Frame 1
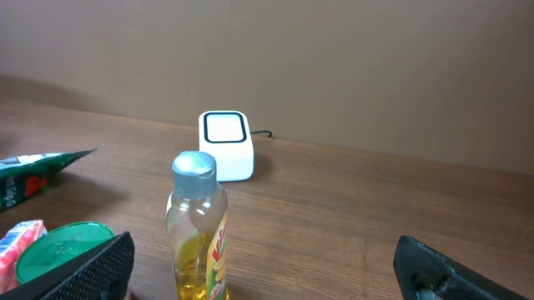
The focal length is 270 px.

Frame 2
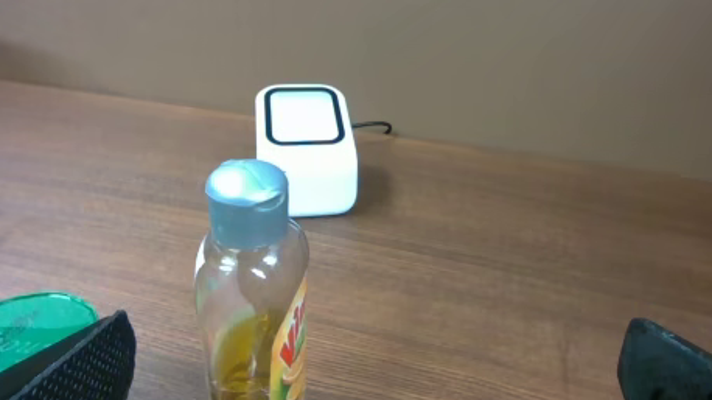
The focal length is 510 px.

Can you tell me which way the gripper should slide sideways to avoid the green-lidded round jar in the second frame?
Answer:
right
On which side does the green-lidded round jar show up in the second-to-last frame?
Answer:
left
